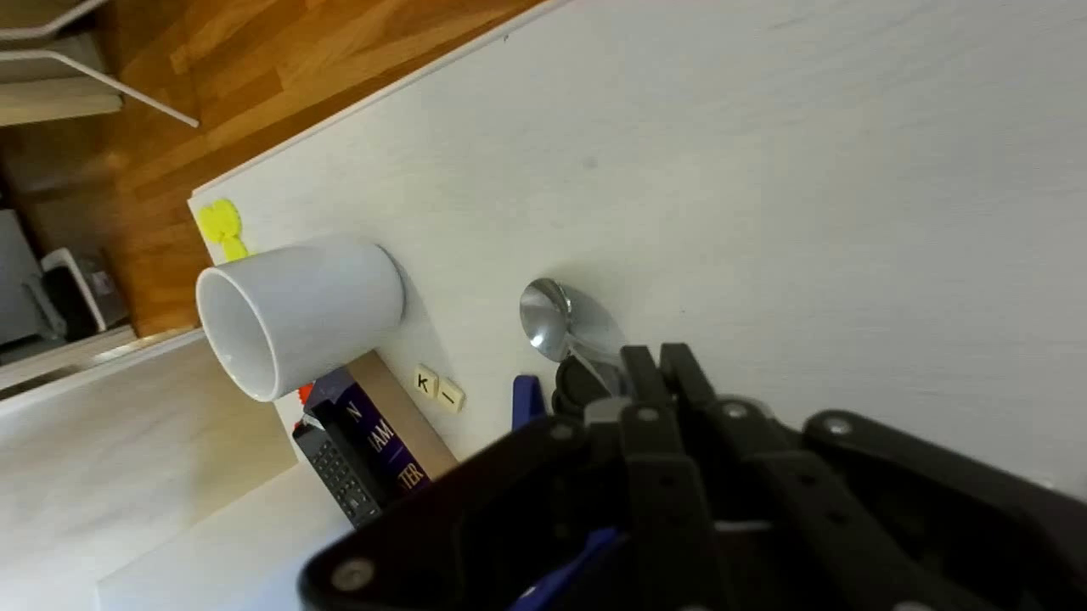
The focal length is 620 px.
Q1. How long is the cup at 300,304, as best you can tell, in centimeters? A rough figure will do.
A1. ~11 centimeters.

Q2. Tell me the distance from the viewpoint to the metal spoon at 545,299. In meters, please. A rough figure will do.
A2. ~0.32 meters.

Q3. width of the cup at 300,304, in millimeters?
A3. ~76 millimeters.

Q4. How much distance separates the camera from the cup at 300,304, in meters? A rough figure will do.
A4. ~0.33 meters.

